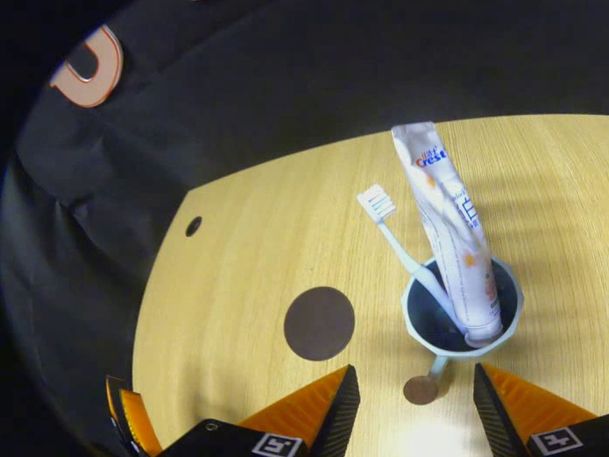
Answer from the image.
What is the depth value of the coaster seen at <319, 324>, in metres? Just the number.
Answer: 0.281
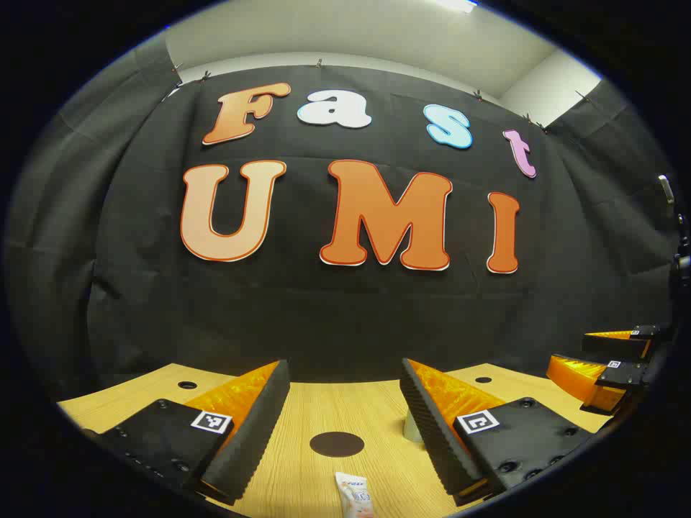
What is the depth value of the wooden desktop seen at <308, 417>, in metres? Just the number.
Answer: 0.333
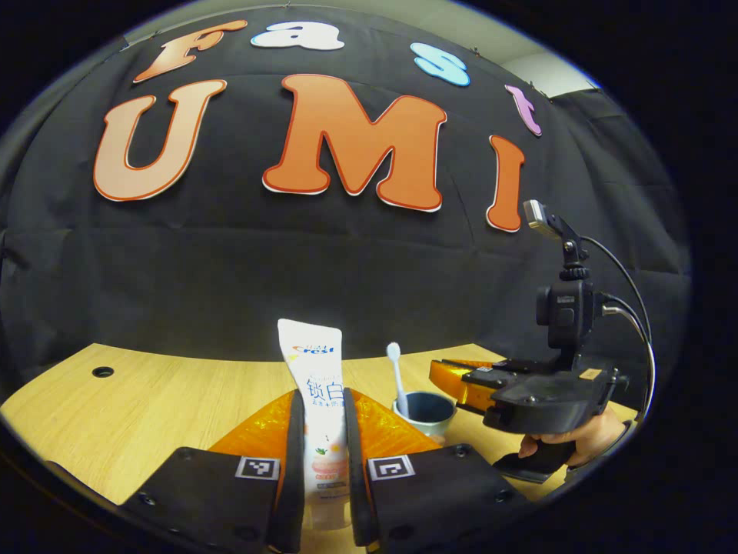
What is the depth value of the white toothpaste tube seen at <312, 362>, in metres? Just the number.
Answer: 0.129
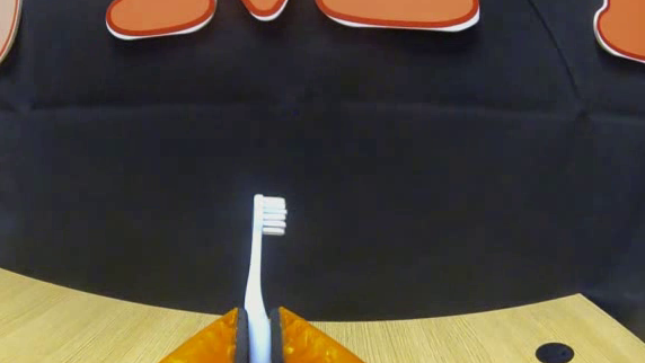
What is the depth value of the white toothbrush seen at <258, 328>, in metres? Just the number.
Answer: 0.127
